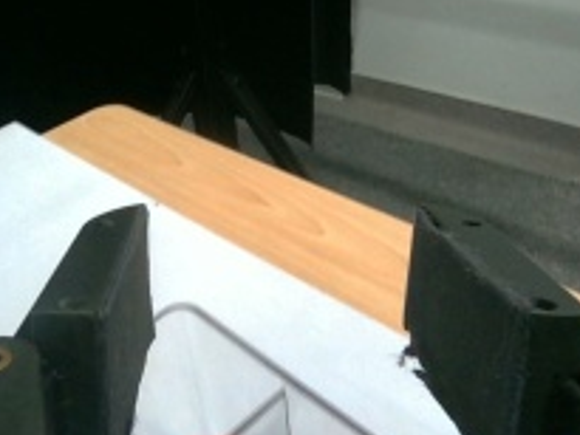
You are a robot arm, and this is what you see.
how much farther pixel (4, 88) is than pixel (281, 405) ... 0.868 m.
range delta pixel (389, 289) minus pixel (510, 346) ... 0.278 m.
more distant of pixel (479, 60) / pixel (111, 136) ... Pixel (479, 60).
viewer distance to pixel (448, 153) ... 1.646 m.
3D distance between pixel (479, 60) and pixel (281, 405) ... 1.583 m.
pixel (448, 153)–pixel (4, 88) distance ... 1.097 m.
